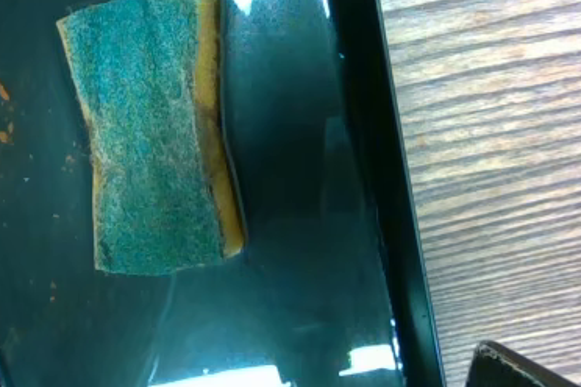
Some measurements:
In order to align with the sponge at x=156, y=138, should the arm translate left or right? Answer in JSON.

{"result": "left"}

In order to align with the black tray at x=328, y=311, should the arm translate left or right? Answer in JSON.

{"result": "right"}

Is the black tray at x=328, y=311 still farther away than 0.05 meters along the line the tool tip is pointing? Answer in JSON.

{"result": true}

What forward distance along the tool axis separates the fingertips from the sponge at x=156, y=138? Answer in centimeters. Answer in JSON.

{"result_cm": 9.1}

